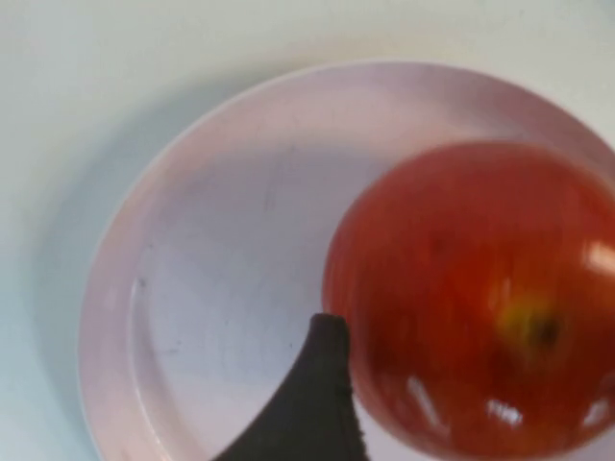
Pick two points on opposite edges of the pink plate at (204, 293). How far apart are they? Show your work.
True span ≈ 16.0 cm
Edges: (81, 376), (502, 82)
Span in pixels = √((502 − 81)² + (376 − 82)²) = 513 px
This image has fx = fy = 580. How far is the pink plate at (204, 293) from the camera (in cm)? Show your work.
Distance = focal length × true span / span in pixels = 580 × 16.0 / 513 = 18.1 cm
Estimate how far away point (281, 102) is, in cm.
17.3
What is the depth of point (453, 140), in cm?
18.3
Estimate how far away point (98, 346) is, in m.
0.189
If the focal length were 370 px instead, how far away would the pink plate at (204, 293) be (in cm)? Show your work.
Distance = focal length × true span / span in pixels = 370 × 16.0 / 513 = 11.5 cm
